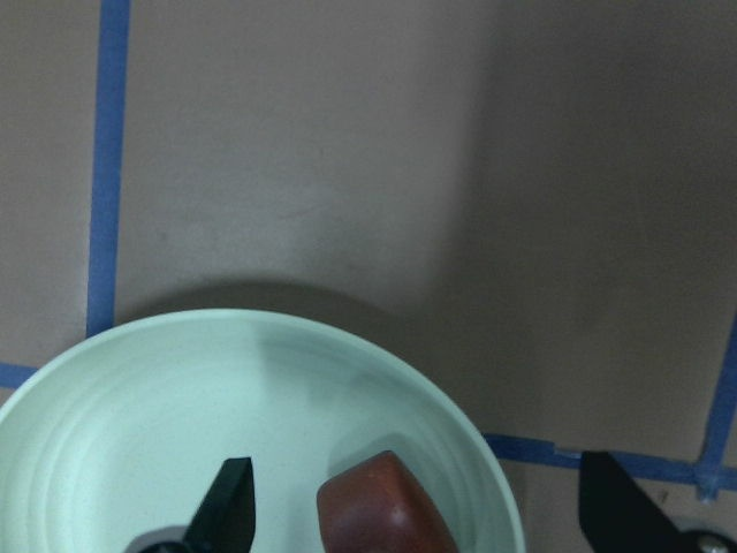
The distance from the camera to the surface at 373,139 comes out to 7.4 inches.
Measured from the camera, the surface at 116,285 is 7.7 inches away.
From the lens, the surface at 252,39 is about 7.2 inches away.
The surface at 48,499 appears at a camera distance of 7.9 inches.
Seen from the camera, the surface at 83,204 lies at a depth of 7.5 inches.
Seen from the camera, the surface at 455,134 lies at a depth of 7.4 inches.
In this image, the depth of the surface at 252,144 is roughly 7.4 inches.
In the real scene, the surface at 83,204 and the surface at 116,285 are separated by 1.2 inches, point to point.
